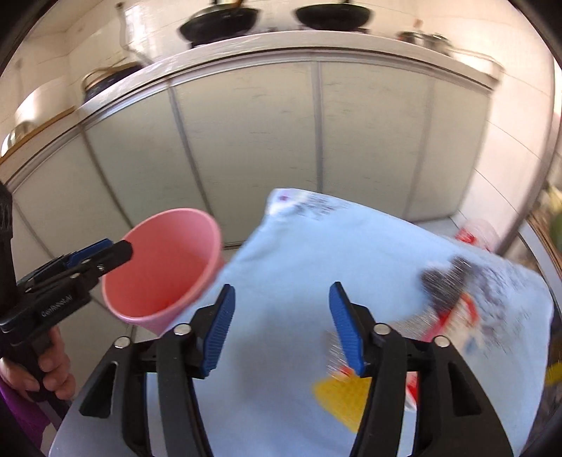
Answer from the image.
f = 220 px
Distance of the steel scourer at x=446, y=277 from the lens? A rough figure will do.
~177 millimetres
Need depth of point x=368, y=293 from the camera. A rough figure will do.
~229 millimetres
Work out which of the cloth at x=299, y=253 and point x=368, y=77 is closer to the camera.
The cloth at x=299, y=253
